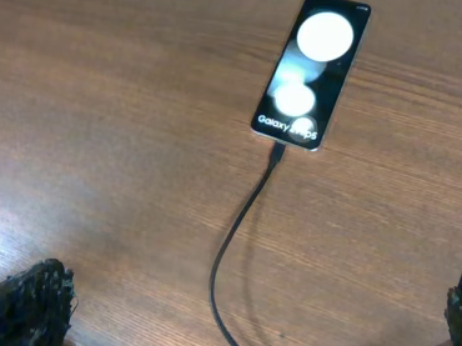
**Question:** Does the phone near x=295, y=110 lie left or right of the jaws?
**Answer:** It's right for the phone near x=295, y=110.

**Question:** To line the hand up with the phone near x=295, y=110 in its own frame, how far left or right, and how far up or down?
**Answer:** You'd move 28 mm right and 72 mm down.

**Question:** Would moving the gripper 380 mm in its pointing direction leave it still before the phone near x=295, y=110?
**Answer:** no

